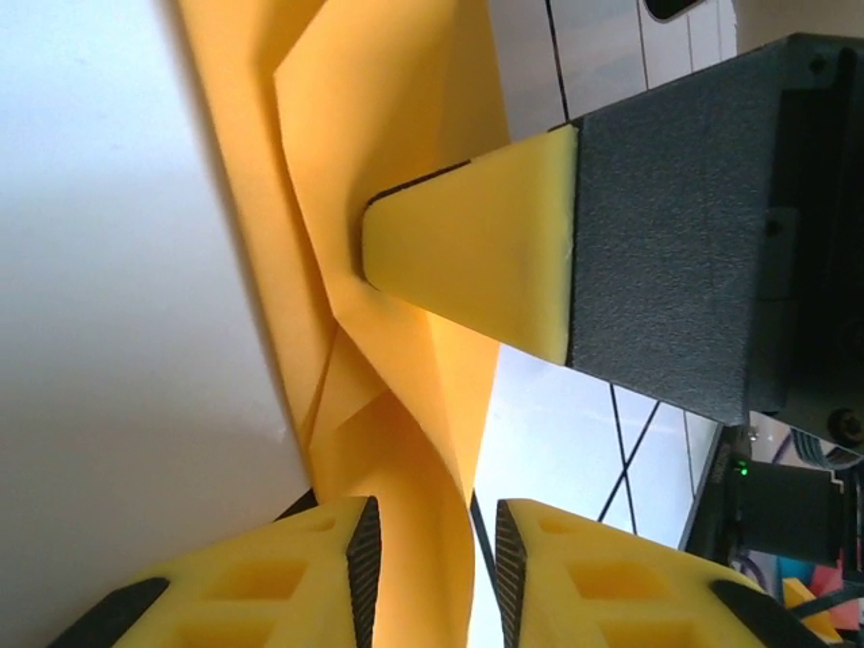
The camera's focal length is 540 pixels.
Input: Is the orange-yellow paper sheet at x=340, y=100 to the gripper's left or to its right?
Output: Going by the photo, left.
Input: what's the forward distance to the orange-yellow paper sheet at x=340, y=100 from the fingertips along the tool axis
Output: That'd be 3.5 cm.
